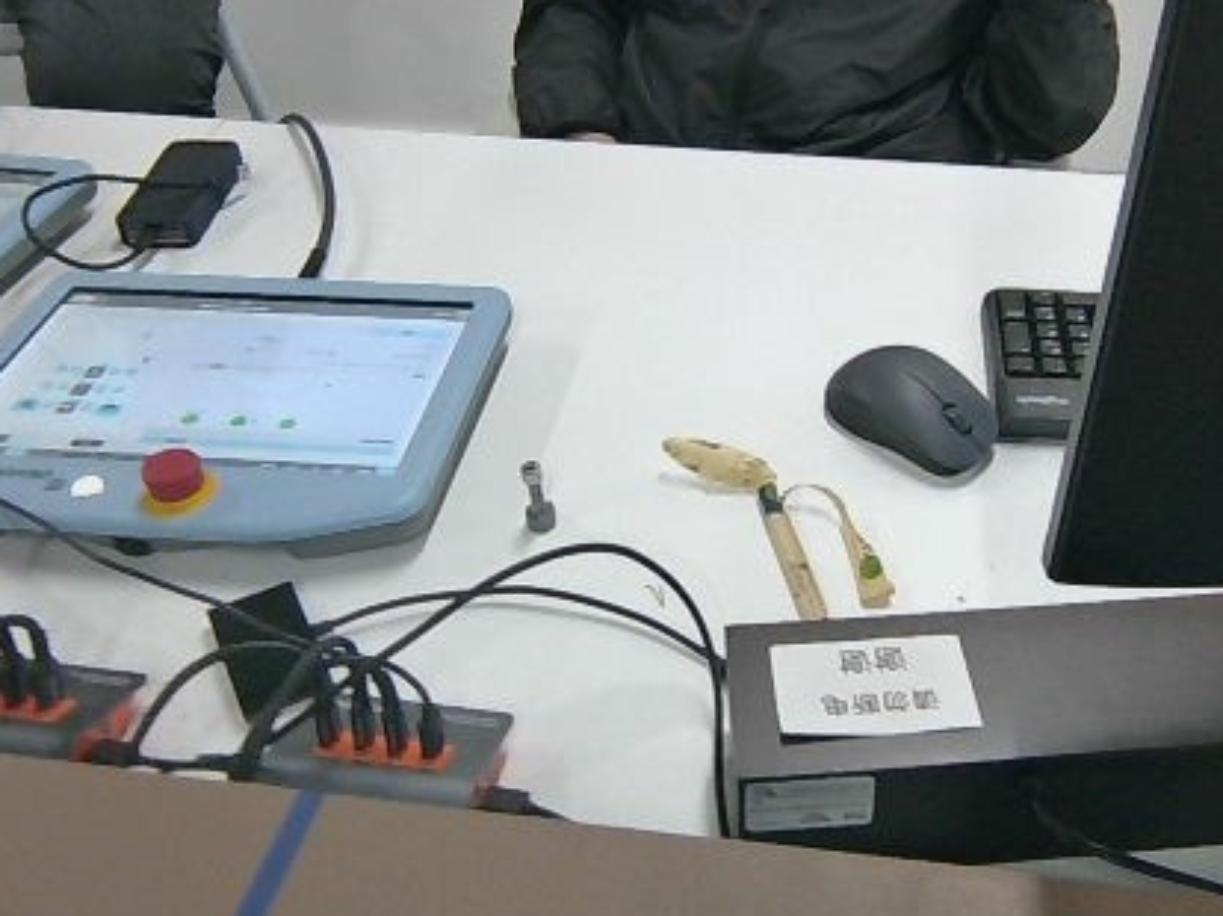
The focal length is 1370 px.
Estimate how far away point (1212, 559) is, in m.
0.496
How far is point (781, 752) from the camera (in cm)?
52.7
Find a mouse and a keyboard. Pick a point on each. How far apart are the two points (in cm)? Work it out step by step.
Mouse: at (899, 397), depth ≈ 76.9 cm
Keyboard: at (1035, 329), depth ≈ 83.9 cm
Offset across the image ≈ 9.9 cm
Depth offset = 83.9 − 76.9 = 7.0 cm
Straight-line distance = √(offset across the image² + depth offset²) = √(9.9² + 7.0²) = 12.1 cm
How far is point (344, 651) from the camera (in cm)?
55.0
